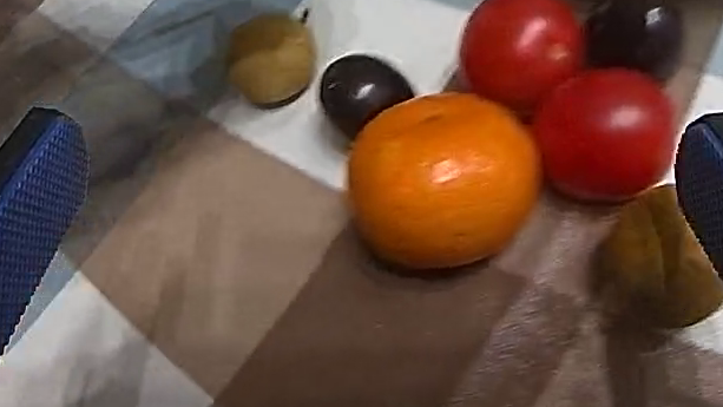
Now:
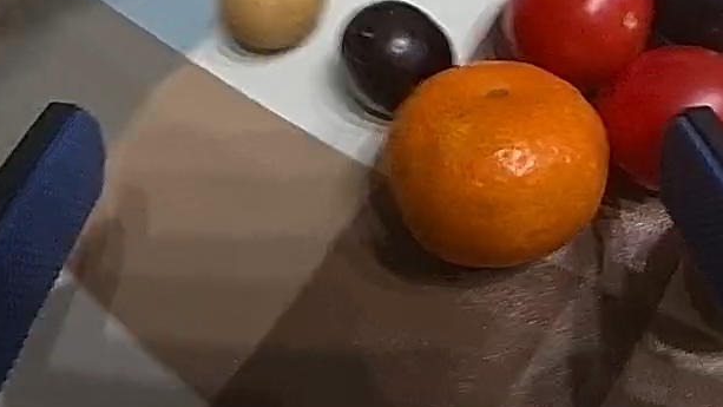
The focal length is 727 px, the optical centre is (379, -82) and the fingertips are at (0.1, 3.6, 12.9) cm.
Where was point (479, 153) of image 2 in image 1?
[408, 165]
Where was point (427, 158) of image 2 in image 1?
[368, 173]
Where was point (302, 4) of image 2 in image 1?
[294, 62]
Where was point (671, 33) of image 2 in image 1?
[600, 59]
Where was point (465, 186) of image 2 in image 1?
[395, 194]
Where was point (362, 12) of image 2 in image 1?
[332, 65]
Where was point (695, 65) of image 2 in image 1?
[615, 84]
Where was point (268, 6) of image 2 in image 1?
[265, 66]
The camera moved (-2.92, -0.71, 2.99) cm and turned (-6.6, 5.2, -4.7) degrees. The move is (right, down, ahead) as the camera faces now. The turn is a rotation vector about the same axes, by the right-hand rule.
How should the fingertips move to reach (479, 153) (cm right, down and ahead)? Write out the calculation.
Match in image 1: (408, 165)
Lens distortion: small
With the camera's turn undone = (408, 165) rotated by (6.6, -5.2, 4.7) degrees = (326, 74)
Disparity in x = 326 - 479 = -153 px
Pixels from centre = 326 - 379 = -53 px
Depth = (focal length * move right - pixels from centre * move ahead) / disparity = (727 * (-2.92) - (-53) * 2.99) / (-153) = (-2122.84 - (-158.47)) / (-153) = -1964.37 / (-153) = 12.8 cm
Right of the camera: about 1.8 cm
Down from the camera: about 4.3 cm
Offset = (right, down, depth) - fingertips = (1.8, 4.3, 12.8) - (0.1, 3.6, 12.9) = (1.7, 0.7, -0.1) cm
Is that point where the fingertips would close? yes
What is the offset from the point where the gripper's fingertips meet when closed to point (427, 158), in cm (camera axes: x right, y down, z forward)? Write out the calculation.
Match in image 1: (368, 173)
Lens distortion: small
With the camera's turn undone = (368, 173) rotated by (6.6, -5.2, 4.7) degrees = (286, 79)
Disparity in x = 286 - 427 = -141 px
Pixels from centre = 286 - 379 = -93 px
Depth = (focal length * move right - pixels from centre * move ahead) / disparity = (727 * (-2.92) - (-93) * 2.99) / (-141) = (-2122.84 - (-278.07)) / (-141) = -1844.77 / (-141) = 13.1 cm
Right of the camera: about 0.9 cm
Down from the camera: about 4.5 cm
Offset = (right, down, depth) - fingertips = (0.9, 4.5, 13.1) - (0.1, 3.6, 12.9) = (0.8, 0.9, 0.2) cm
Is that point where the fingertips would close? yes
